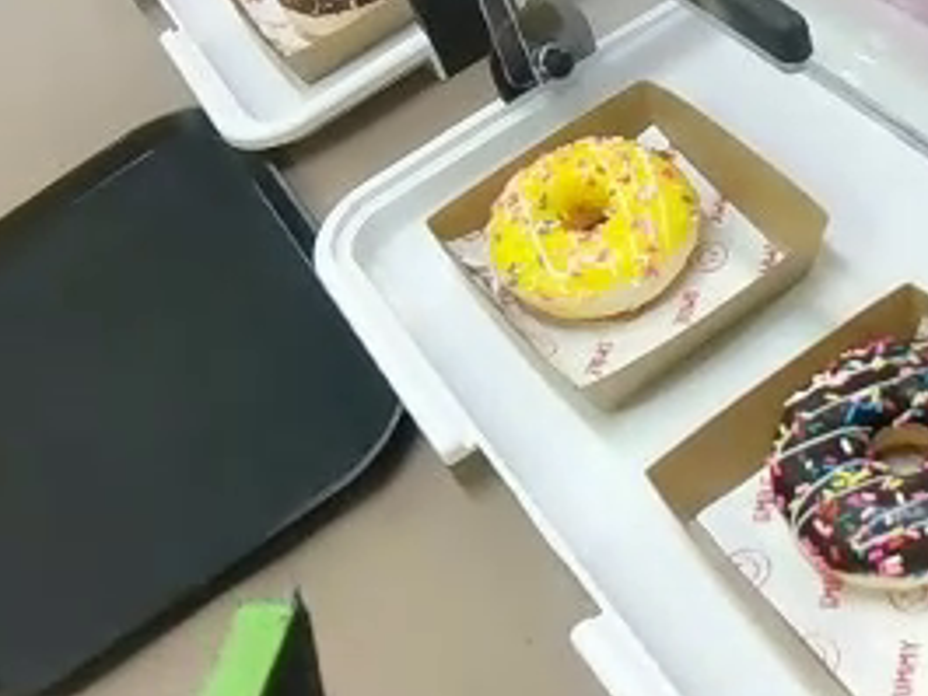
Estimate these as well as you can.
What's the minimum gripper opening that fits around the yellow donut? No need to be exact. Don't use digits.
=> nine centimetres
